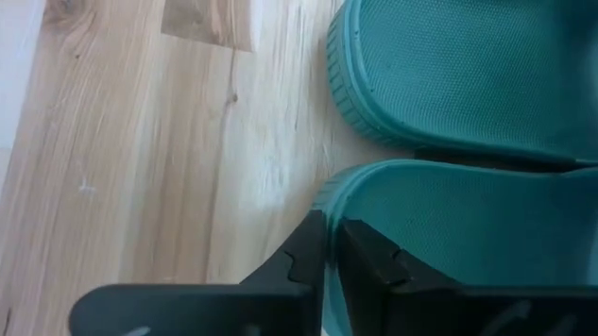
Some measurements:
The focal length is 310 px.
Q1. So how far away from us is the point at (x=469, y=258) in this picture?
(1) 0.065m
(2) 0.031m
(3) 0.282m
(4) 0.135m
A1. (4) 0.135m

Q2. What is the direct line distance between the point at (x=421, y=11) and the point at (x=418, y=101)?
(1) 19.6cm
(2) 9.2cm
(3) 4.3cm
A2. (3) 4.3cm

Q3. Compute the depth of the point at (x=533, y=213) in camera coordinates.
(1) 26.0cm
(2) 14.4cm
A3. (2) 14.4cm

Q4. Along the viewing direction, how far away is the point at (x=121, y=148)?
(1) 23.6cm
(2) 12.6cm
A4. (2) 12.6cm

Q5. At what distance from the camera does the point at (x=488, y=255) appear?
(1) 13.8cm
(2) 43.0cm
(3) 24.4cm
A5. (1) 13.8cm

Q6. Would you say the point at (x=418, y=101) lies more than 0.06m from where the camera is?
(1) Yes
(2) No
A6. (1) Yes

